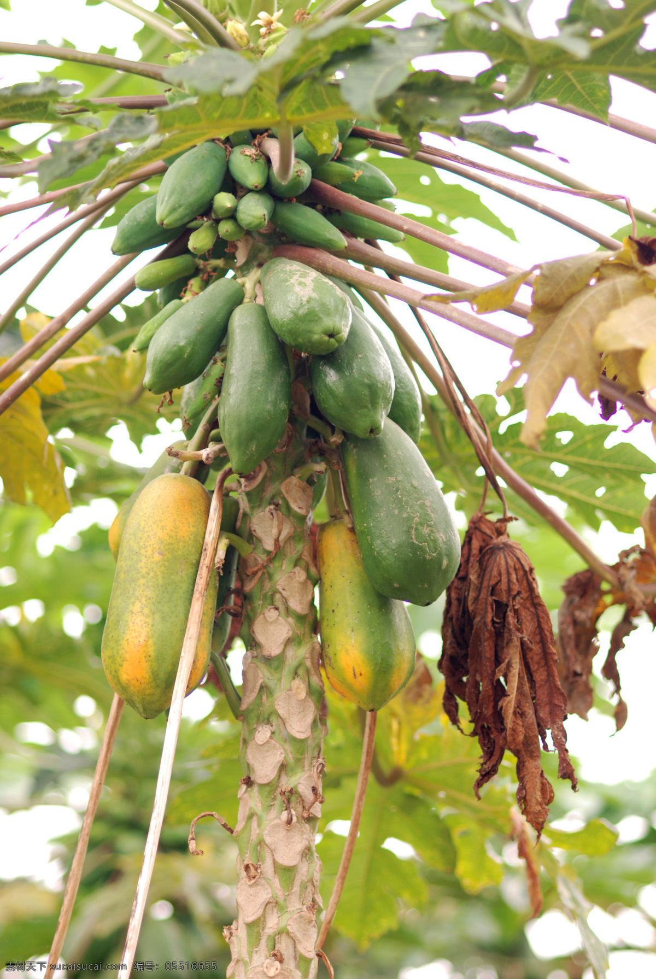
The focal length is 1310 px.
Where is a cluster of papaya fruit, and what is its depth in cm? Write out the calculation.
Position in the image: (255, 421)
Endpoints: (250, 137), (333, 685)
Apparent size = √((333 − 250)² + (685 − 137)²) = 554 px
Real size ≈ 57.1 cm
Depth = focal length × real size ÷ apparent size = 1310 × 57.1 ÷ 554 = 135.0 cm
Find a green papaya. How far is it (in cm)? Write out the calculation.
Position in the image: (158, 594)
Endpoints: (142, 716), (173, 473)
Apparent size = √((173 − 142)² + (716 − 473)²) = 245 px
Real size ≈ 24.2 cm
Depth = focal length × real size ÷ apparent size = 1310 × 24.2 ÷ 245 = 129.4 cm
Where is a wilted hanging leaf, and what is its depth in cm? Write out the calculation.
Position in the image: (504, 663)
Endpoints: (478, 513), (537, 830)
Apparent size = √((537 − 478)² + (830 − 513)²) = 322 px
Real size ≈ 34.8 cm
Depth = focal length × real size ÷ apparent size = 1310 × 34.8 ÷ 322 = 141.6 cm
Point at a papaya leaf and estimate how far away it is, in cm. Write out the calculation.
Position in the image: (569, 349)
Endpoints: (522, 440), (626, 270)
Apparent size = √((626 − 522)² + (440 − 270)²) = 199 px
Real size ≈ 18.3 cm
Depth = focal length × real size ÷ apparent size = 1310 × 18.3 ÷ 199 = 120.5 cm
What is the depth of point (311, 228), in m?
1.400
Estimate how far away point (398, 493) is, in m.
1.350
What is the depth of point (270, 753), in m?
1.350
